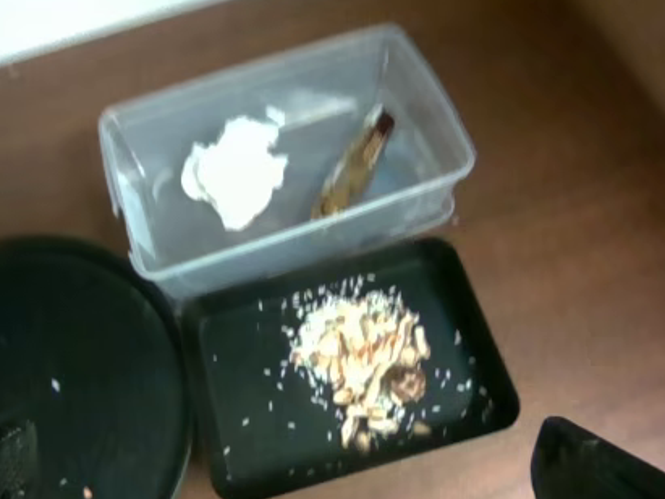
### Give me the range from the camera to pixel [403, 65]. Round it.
~55 cm.

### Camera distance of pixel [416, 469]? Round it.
~47 cm.

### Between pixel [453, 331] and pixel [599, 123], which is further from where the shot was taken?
Pixel [599, 123].

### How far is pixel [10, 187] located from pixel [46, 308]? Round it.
~17 cm.

